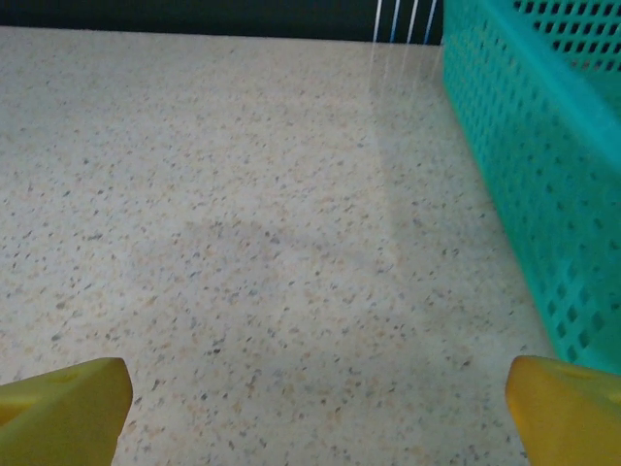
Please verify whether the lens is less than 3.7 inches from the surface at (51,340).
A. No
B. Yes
A
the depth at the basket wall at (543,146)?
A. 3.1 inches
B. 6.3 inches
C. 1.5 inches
B
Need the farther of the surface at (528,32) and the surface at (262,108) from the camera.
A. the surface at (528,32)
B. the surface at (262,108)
B
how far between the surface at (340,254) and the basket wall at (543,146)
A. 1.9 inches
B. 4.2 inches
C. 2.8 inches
B
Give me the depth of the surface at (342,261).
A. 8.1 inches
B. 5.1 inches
A
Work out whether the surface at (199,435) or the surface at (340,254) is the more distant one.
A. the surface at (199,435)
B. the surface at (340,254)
B
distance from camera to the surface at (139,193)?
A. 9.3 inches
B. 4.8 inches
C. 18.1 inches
A
